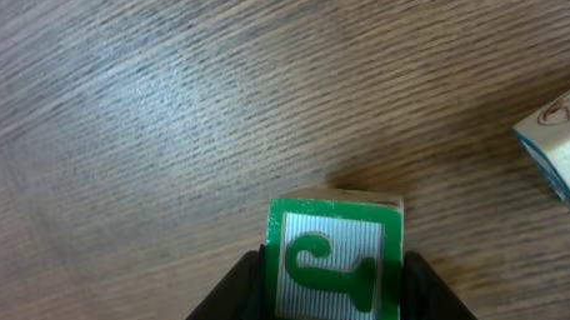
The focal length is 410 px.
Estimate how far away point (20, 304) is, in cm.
16.2
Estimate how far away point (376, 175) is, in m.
0.125
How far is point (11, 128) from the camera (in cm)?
14.7
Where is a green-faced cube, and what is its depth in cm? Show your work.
Pixel: (335, 228)
Endpoints: (266, 264), (399, 271)
Span in the image = √((399 − 266)² + (271 − 264)²) = 133 px
Actual span ≈ 2.8 cm
Distance from the camera = focal length × actual span / span in the image = 410 × 2.8 / 133 = 8.6 cm
